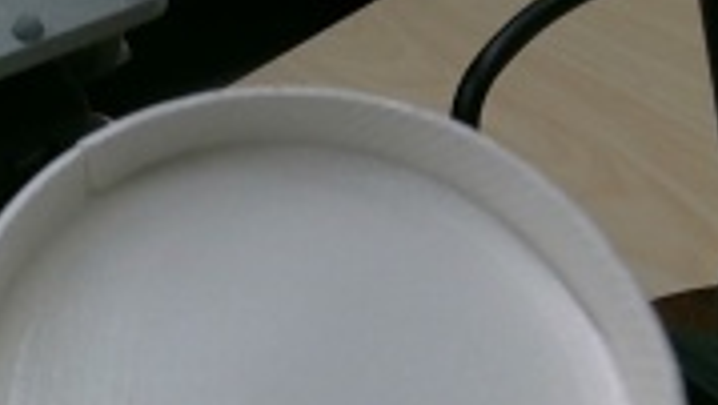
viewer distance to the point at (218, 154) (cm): 6.6
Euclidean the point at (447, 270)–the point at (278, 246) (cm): 1.3
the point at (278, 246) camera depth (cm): 6.4
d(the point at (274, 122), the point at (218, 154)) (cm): 0.5
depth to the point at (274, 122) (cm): 6.8
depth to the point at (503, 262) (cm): 6.8
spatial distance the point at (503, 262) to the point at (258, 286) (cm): 1.9
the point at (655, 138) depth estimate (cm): 36.7
